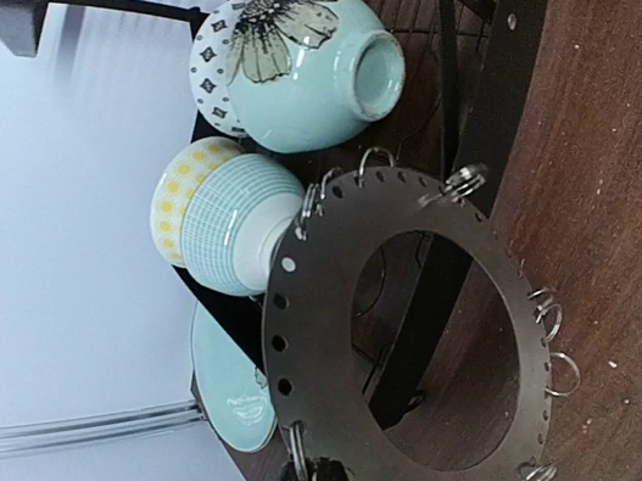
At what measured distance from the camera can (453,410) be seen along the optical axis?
0.787 ft

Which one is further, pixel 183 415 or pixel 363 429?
pixel 183 415

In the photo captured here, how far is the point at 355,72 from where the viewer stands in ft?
0.66

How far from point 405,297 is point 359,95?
136mm

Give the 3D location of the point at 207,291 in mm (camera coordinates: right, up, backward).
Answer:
(-102, -45, -356)

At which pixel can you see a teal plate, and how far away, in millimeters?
(230, 385), 437 millimeters

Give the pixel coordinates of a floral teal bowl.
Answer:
[297,62]

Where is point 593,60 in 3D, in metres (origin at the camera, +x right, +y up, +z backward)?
(0.148, 0.100, -0.176)

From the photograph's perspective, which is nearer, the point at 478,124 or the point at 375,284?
the point at 478,124

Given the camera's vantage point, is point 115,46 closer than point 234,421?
Yes

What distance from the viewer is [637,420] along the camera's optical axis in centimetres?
15.2

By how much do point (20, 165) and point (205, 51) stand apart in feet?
0.75

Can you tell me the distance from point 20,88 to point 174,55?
159 millimetres

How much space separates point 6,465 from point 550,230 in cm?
64.9

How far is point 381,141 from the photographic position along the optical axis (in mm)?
288

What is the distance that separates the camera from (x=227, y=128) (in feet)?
0.98

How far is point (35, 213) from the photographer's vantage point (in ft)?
1.15

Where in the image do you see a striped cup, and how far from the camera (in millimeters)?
(230, 227), 265 millimeters

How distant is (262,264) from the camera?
10.79 inches

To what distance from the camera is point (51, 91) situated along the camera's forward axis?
0.32 m
